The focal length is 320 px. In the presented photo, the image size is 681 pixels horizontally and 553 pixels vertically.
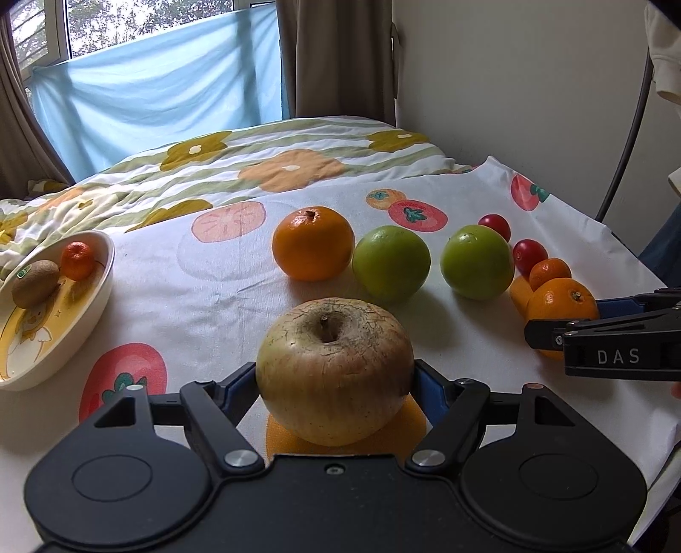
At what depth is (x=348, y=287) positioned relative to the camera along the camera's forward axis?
230mm

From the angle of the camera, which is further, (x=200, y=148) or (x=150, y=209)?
(x=200, y=148)

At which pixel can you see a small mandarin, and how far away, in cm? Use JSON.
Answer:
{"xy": [77, 260], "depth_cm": 22.6}

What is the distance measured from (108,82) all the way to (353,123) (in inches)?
46.28

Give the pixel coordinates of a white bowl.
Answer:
(91, 297)

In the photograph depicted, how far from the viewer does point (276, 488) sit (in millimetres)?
53

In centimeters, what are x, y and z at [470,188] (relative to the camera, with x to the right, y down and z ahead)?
(16.7, -13.1, 35.0)

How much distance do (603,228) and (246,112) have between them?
153.3cm

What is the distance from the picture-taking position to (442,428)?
72mm

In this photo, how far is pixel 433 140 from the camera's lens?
3.686ft

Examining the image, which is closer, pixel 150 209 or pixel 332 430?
pixel 332 430

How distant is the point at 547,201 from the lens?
0.895 feet

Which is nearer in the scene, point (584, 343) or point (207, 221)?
point (584, 343)

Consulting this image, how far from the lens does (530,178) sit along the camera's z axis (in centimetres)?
73.7

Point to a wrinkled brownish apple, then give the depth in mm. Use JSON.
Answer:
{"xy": [334, 368], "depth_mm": 110}

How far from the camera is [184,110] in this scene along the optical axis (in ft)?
3.884

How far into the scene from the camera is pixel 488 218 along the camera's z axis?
258 mm

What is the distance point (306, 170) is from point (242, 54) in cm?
90.8

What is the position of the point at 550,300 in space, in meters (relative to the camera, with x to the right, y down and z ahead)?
(0.137, 0.004, 0.168)

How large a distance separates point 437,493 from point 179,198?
2.759 feet

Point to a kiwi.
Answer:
[35,282]

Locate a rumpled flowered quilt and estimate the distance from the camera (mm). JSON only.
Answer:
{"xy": [255, 169], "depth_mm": 806}
